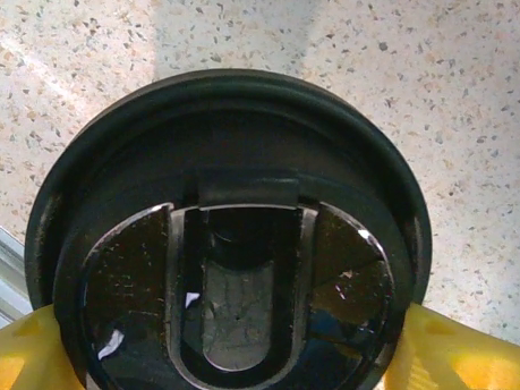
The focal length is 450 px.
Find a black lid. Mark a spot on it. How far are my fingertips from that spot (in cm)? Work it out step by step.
Where the fingertips would meet: at (237, 334), depth ≈ 9.3 cm
Black lid: at (227, 245), depth ≈ 8.1 cm
Forward = object depth - fingertip depth = 8.1 - 9.3 = -1.2 cm
Right of the fingertips ≈ -0.2 cm
Down from the fingertips ≈ -2.1 cm
Distance = √(forward² + right² + down²) = √((-1.2)² + (-0.2)² + (-2.1)²) = 2.4 cm
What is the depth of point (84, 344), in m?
0.084
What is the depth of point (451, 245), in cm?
21.6
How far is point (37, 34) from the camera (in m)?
0.189
